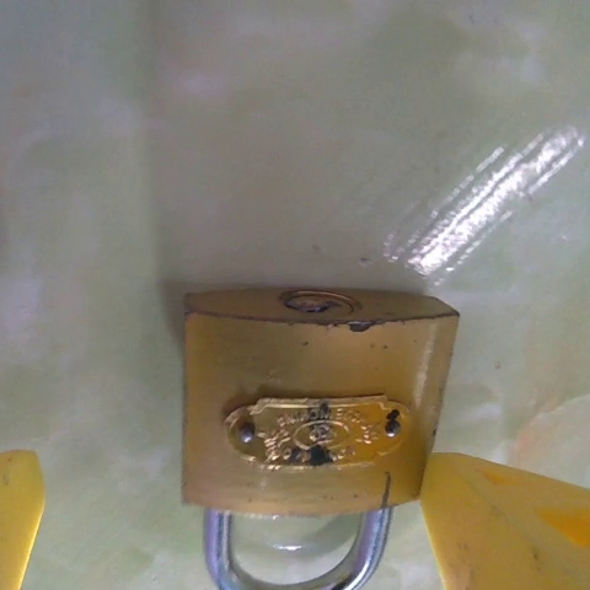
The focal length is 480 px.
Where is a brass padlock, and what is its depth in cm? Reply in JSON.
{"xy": [318, 370], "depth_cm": 7.9}
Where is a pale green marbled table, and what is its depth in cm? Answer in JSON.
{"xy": [19, 184], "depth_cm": 8.8}
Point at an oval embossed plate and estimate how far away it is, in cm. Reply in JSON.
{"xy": [318, 433], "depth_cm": 8.2}
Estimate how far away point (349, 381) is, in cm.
8.0
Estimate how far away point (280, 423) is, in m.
0.081
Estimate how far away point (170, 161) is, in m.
0.087
